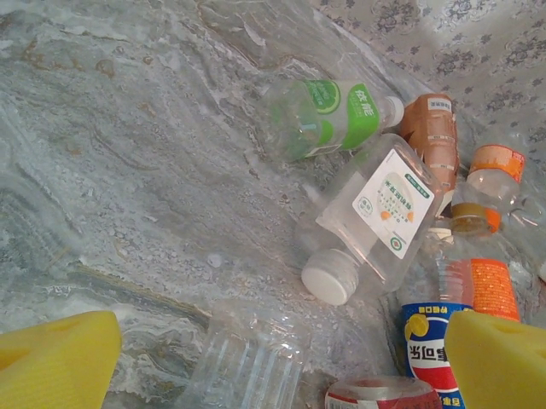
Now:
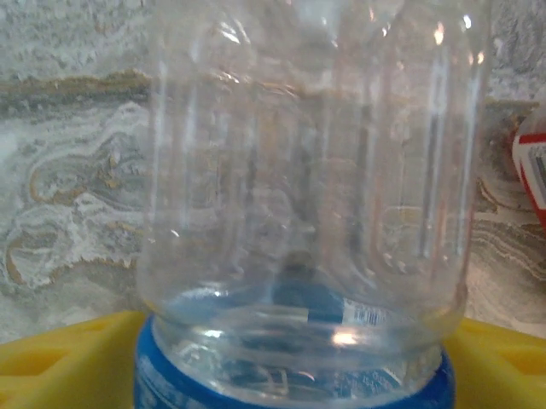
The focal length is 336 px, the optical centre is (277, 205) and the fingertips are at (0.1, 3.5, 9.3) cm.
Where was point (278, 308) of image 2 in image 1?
out of view
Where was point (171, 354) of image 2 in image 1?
out of view
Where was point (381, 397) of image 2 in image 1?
out of view
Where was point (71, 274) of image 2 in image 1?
[114, 398]
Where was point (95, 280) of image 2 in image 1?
[125, 405]
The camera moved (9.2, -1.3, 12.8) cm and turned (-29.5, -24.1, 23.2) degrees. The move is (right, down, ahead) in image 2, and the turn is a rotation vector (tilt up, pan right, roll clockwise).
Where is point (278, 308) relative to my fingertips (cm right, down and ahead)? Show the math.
In image 1: out of view, so can't triangulate
Estimated depth ≈ 9.5 cm
Right of the camera = (x - centre x) × depth / focal length = (278 - 277) × 9.5 / 336 = 0.0 cm
Down from the camera = (y - centre y) × depth / focal length = (308 - 205) × 9.5 / 336 = 2.9 cm
From the fingertips = (right, down, depth) - fingertips = (0.0, 2.9, 9.5) - (0.1, 3.5, 9.3) = (-0.1, -0.6, 0.2) cm
If I closed now, would that point be between the fingertips? yes
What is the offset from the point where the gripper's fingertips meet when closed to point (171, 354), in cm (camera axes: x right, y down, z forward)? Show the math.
In image 1: out of view, so can't triangulate
Estimated depth ≈ 7.9 cm
Right of the camera = (x - centre x) × depth / focal length = (171 - 277) × 7.9 / 336 = -2.5 cm
Down from the camera = (y - centre y) × depth / focal length = (354 - 205) × 7.9 / 336 = 3.5 cm
From the fingertips = (right, down, depth) - fingertips = (-2.5, 3.5, 7.9) - (0.1, 3.5, 9.3) = (-2.6, 0.0, -1.4) cm
If I closed now, would that point be between the fingertips? maybe
